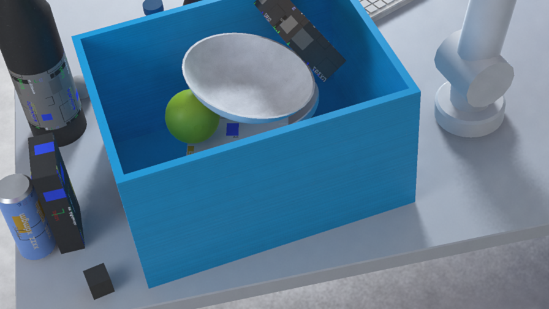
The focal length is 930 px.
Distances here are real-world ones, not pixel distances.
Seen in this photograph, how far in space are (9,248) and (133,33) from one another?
1.213m

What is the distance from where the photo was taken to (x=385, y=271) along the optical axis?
7.359ft

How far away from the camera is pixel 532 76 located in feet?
4.962

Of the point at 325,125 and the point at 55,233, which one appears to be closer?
the point at 325,125

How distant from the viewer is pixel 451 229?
131.4 cm

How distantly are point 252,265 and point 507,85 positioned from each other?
46.3cm

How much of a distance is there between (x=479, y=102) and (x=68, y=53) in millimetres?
721

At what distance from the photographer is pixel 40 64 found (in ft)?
4.471

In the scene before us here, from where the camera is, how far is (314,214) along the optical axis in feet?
4.248

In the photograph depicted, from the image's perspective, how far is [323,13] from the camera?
143.5 cm

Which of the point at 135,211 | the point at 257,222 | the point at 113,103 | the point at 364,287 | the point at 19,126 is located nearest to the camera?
the point at 135,211

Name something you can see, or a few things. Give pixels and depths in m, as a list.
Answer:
- can (26, 217): 1.263 m
- box (301, 36): 1.235 m
- block (98, 281): 1.263 m
- bowl (247, 77): 1.334 m

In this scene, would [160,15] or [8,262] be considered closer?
[160,15]

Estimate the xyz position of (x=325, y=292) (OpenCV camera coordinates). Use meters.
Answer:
(0.120, 0.326, 2.215)

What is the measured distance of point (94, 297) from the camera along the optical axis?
1274 mm

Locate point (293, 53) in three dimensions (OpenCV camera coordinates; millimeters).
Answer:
(27, -143, 1329)

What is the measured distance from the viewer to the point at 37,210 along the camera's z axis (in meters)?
1.274

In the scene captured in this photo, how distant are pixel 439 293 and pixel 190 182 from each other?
1171 mm
